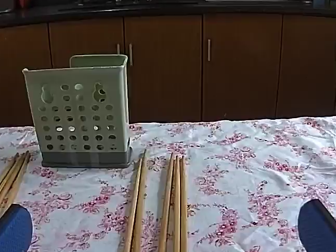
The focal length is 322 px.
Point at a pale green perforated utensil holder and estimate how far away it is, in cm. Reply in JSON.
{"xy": [78, 113], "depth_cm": 40.1}
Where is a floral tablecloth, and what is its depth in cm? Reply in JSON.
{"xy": [297, 191], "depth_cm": 37.1}
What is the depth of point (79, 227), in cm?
31.6
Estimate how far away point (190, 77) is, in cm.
159.9
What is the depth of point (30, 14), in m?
1.52
